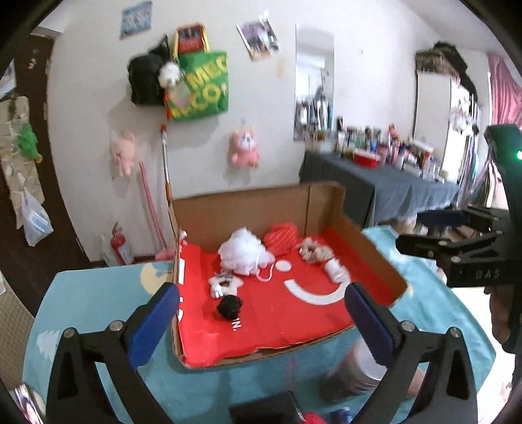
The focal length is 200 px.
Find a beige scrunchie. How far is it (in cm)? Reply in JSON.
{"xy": [313, 249], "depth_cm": 43.0}
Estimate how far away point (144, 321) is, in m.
0.067
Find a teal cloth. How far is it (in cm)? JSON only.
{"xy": [98, 294], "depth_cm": 30.6}
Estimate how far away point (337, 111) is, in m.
1.187
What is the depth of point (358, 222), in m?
0.877
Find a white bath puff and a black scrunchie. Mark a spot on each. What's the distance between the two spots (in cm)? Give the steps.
White bath puff: at (243, 251), depth ≈ 35.0 cm
Black scrunchie: at (230, 307), depth ≈ 27.9 cm
Gap in the image plane ≈ 7.7 cm
Depth gap = 35.0 - 27.9 = 7.1 cm
Straight-line distance = √(gap in the image plane² + depth gap²) = √(7.7² + 7.1²) = 10.5 cm
